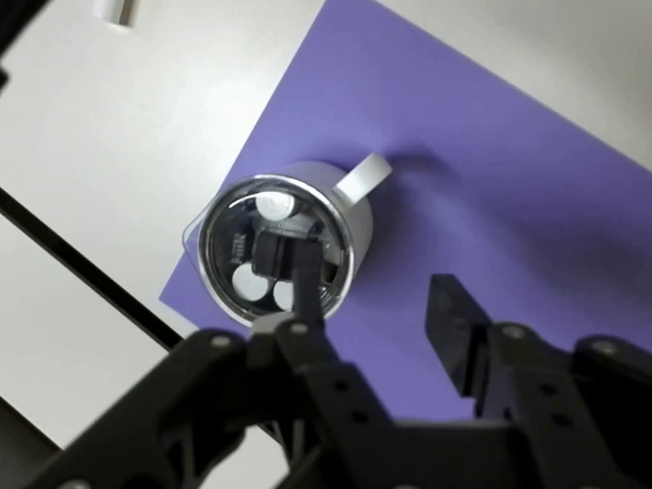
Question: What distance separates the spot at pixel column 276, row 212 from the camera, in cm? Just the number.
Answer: 27.1

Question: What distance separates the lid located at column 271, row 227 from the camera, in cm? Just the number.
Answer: 27.7

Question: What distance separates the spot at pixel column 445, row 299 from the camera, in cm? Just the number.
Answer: 15.8

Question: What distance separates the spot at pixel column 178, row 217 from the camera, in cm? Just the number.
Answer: 38.8

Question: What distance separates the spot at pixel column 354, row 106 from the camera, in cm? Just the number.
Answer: 34.4

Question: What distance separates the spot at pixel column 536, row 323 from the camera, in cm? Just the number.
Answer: 35.6

